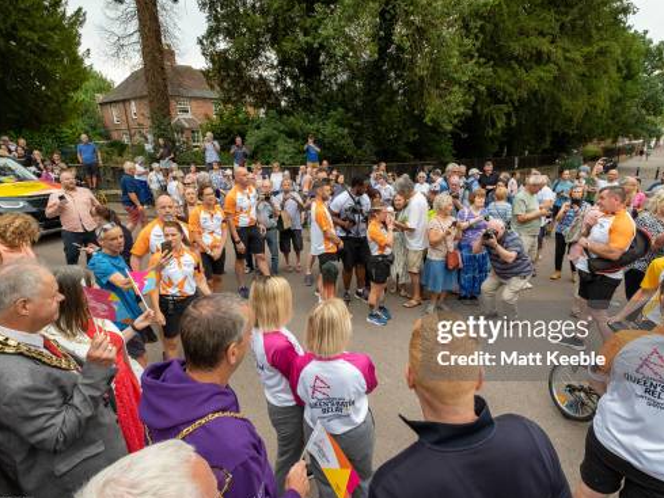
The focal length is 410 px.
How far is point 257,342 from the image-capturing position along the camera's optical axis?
8.95 ft

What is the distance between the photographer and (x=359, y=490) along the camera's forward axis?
2.59 metres

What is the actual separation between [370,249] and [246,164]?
9.94 meters

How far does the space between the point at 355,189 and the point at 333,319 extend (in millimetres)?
4428

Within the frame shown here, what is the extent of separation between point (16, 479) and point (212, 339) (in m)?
1.41

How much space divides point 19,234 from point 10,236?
0.08 m

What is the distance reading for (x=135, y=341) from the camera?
3861 mm

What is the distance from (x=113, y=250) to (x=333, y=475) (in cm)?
305

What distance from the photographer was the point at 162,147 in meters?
15.0

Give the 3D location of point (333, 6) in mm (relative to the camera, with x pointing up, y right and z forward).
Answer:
(8334, 63, 13946)

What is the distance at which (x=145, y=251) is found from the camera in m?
4.51

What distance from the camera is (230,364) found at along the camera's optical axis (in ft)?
5.90

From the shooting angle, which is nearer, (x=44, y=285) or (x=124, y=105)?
(x=44, y=285)

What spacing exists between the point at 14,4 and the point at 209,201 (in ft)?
75.0

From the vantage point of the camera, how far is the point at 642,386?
1.98m

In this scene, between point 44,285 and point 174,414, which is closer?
point 174,414

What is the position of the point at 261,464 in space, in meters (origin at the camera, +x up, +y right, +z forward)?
(-0.84, -0.27, 1.60)

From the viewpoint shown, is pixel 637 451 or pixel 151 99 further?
pixel 151 99

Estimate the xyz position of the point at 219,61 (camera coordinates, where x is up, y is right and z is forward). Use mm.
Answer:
(7534, -4509, 16521)

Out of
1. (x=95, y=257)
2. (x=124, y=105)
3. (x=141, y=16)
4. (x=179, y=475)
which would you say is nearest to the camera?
(x=179, y=475)

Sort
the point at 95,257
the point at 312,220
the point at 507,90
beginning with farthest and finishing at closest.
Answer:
the point at 507,90 > the point at 312,220 > the point at 95,257

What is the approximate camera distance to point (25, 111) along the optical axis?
23.2 meters

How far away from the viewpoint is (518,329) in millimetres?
4895
